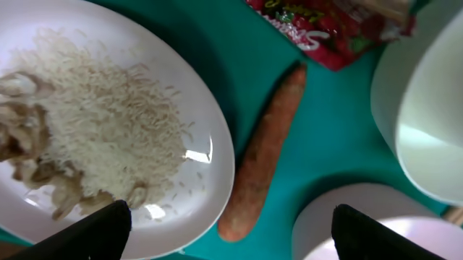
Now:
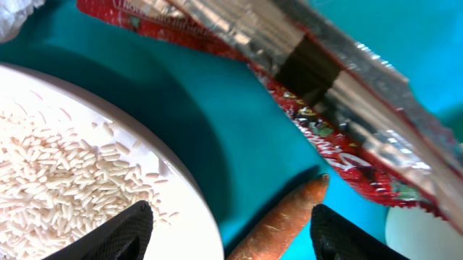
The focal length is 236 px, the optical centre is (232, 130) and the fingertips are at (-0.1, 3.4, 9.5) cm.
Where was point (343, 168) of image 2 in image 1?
[313, 49]
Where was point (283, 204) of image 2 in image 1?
[276, 96]
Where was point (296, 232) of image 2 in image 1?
[287, 114]
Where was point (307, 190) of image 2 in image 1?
[291, 78]
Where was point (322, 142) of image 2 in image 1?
[290, 29]
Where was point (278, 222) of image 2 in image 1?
[273, 109]
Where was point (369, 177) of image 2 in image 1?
[332, 48]
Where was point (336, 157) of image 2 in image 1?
[305, 40]
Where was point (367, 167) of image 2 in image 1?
[327, 38]
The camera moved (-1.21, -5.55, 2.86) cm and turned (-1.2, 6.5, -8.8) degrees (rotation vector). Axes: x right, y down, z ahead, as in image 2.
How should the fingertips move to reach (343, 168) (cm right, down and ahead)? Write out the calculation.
Match in image 1: (313, 49)
Lens distortion: small
With the camera's turn undone = (313, 49) rotated by (1.2, -6.5, 8.8) degrees = (296, 57)
Parallax in y = 57 - 168 = -111 px
Pixels from centre = 57 - 130 = -73 px
Depth = (focal length · move down - pixels from centre · move ahead) / parallax = (236 · (-5.55) - (-73) · 2.86) / (-111) = (-1309.8 - (-208.78)) / (-111) = -1101.02 / (-111) = 9.9 cm
Right of the camera = (x - centre x) · depth / focal length = (343 - 232) · 9.9 / 236 = 4.7 cm
Down from the camera = (y - centre y) · depth / focal length = (168 - 130) · 9.9 / 236 = 1.6 cm
From the fingertips = (right, down, depth) - fingertips = (4.7, 1.6, 9.9) - (-0.1, 3.4, 9.5) = (4.8, -1.8, 0.4) cm
Would closing now pinch that exact spot? maybe
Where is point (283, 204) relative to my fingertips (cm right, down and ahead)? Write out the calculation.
Match in image 1: (276, 96)
Lens distortion: small
With the camera's turn undone = (276, 96) rotated by (1.2, -6.5, 8.8) degrees = (254, 97)
Parallax in y = 97 - 204 = -107 px
Pixels from centre = 97 - 130 = -33 px
Depth = (focal length · move down - pixels from centre · move ahead) / parallax = (236 · (-5.55) - (-33) · 2.86) / (-107) = (-1309.8 - (-94.38)) / (-107) = -1215.42 / (-107) = 11.4 cm
Right of the camera = (x - centre x) · depth / focal length = (283 - 232) · 11.4 / 236 = 2.5 cm
Down from the camera = (y - centre y) · depth / focal length = (204 - 130) · 11.4 / 236 = 3.6 cm
From the fingertips = (right, down, depth) - fingertips = (2.5, 3.6, 11.4) - (-0.1, 3.4, 9.5) = (2.6, 0.2, 1.9) cm
Would closing now pinch that exact spot? no
